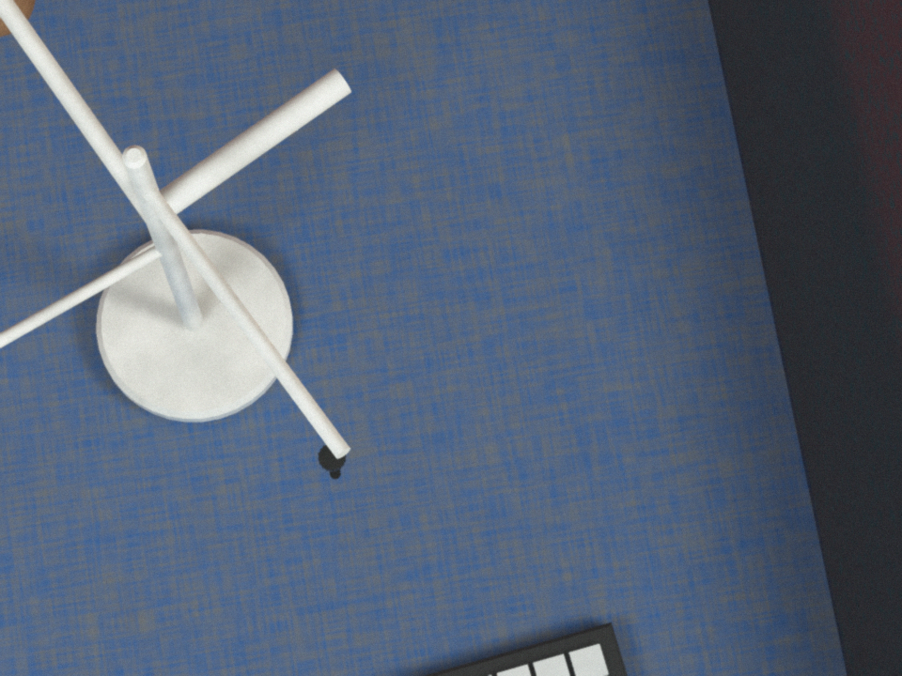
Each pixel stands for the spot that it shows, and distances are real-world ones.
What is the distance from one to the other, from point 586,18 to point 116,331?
1.005 feet

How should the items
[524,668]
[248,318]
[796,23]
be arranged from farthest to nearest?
[796,23] → [524,668] → [248,318]

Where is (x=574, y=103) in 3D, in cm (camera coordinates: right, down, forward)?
(6.7, -12.6, 148.3)

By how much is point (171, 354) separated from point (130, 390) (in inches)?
1.12

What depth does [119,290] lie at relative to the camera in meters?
1.443

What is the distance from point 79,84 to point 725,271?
0.362 metres

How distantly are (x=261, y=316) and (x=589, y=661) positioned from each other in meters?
0.248

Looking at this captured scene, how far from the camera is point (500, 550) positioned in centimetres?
142.4

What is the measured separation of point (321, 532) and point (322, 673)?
73 millimetres

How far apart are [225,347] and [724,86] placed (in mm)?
305

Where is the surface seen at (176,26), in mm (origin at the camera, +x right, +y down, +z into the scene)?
(-149, -169, 1494)

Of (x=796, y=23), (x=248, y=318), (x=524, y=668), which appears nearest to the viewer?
(x=248, y=318)

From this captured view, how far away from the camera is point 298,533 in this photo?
142.6 centimetres

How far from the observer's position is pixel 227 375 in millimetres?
1432

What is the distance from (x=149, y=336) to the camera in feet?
4.715

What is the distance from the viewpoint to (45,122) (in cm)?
148.0

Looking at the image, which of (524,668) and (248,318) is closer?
(248,318)

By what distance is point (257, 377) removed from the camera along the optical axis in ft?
4.697

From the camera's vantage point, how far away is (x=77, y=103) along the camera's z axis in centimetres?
126.1

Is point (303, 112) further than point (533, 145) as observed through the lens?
No

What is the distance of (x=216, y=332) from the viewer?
143.8 cm

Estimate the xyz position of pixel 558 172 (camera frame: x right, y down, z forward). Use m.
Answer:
(0.058, -0.089, 1.474)
